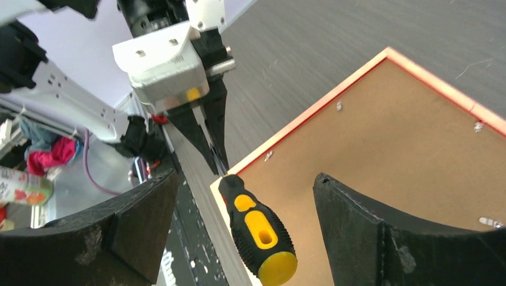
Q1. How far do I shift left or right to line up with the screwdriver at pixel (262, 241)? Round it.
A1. 0.01 m right

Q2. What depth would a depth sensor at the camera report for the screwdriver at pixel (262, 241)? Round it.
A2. 0.13 m

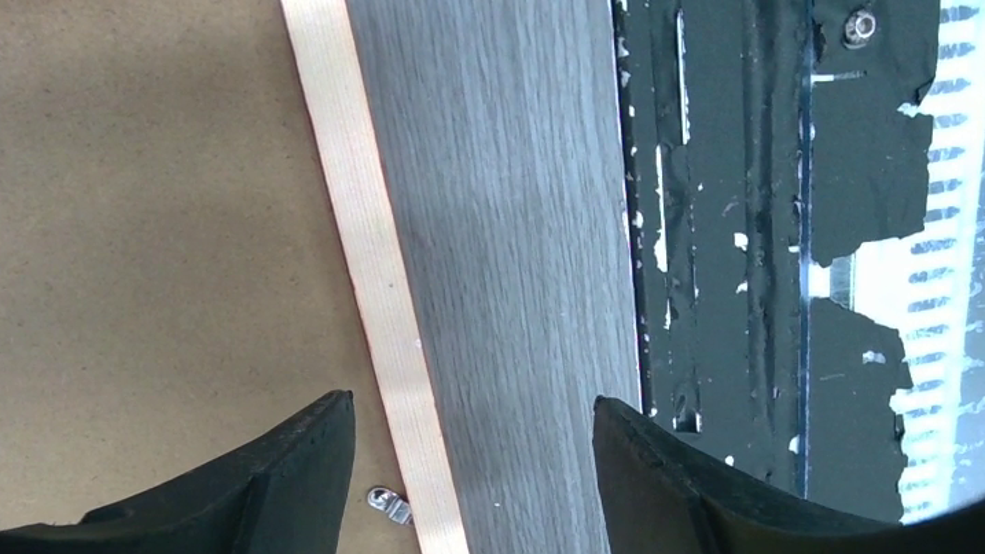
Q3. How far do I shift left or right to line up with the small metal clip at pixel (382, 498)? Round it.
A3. 0.03 m left

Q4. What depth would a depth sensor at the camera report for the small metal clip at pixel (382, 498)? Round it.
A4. 0.21 m

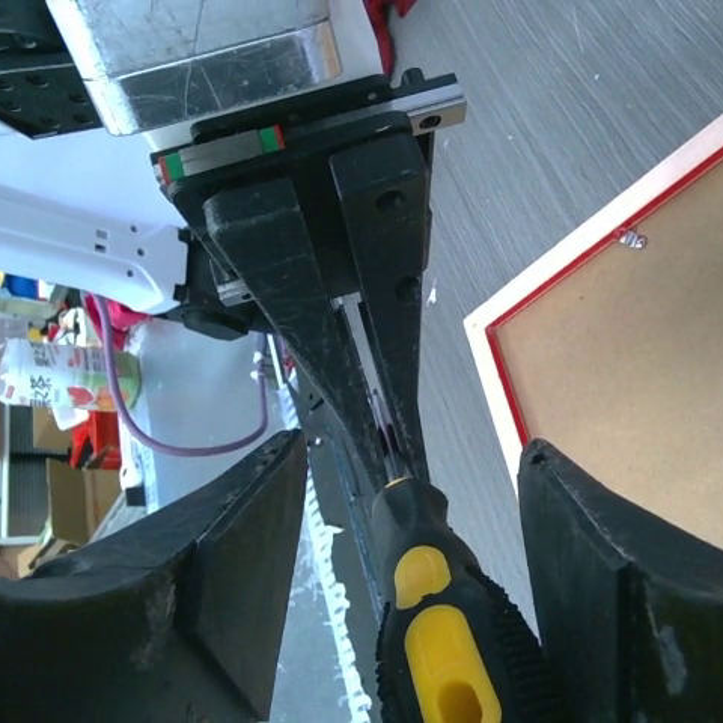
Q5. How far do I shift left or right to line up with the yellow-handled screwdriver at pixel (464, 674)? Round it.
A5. 0.01 m right

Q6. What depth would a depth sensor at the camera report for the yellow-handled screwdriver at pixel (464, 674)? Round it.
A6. 0.10 m

